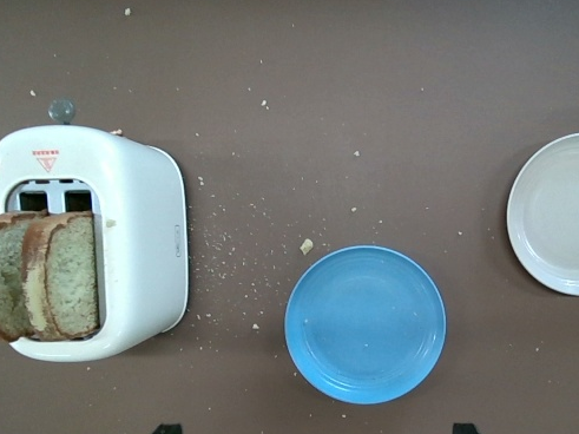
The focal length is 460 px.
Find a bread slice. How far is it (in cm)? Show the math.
Position in the image: (59, 284)
Edge pixels: (55, 214), (63, 339)
Apparent size = √((63 − 55)² + (339 − 214)²) = 125 px
Physical size ≈ 10.3 cm
Distance from the camera = focal length × physical size / apparent size = 460 × 10.3 / 125 = 37.9 cm
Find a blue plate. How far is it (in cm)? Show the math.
Position in the image: (366, 320)
Edge pixels: (285, 325), (445, 325)
Apparent size = 445 − 285 = 160 px
Physical size ≈ 19.8 cm
Distance from the camera = focal length × physical size / apparent size = 460 × 19.8 / 160 = 56.9 cm
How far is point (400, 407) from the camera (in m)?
0.595
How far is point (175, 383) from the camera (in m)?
0.594
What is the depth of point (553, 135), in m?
0.569
